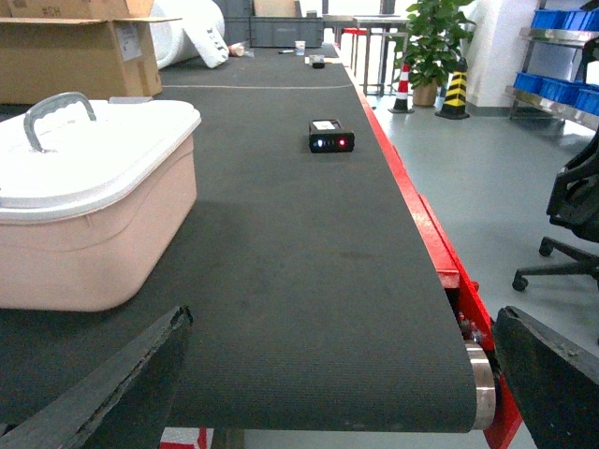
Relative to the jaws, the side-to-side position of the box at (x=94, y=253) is 0.207 metres left.
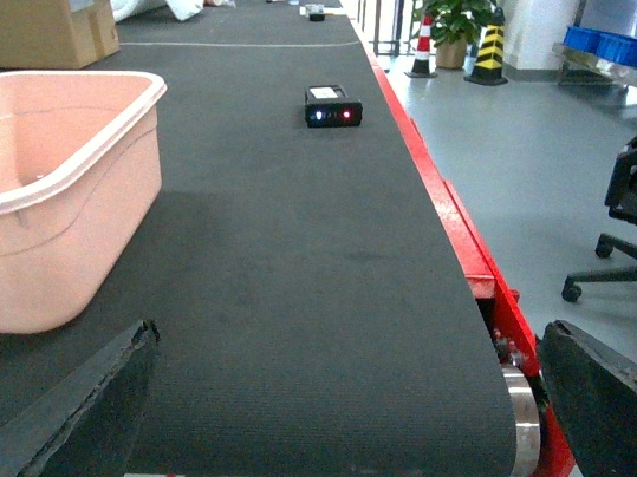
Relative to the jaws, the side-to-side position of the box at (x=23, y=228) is 0.205 metres left.
